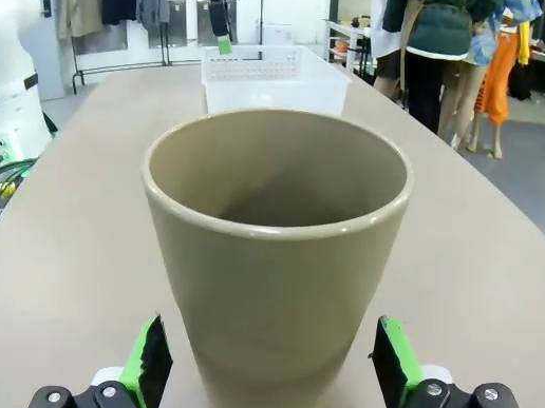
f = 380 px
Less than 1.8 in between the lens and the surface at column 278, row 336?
No
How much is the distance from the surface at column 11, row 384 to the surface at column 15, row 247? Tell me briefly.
The surface at column 11, row 384 and the surface at column 15, row 247 are 6.2 in apart.
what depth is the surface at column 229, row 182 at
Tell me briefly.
The distance from the camera to the surface at column 229, row 182 is 6.4 in.
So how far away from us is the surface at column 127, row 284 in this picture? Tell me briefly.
Measured from the camera, the surface at column 127, row 284 is 11.2 in away.
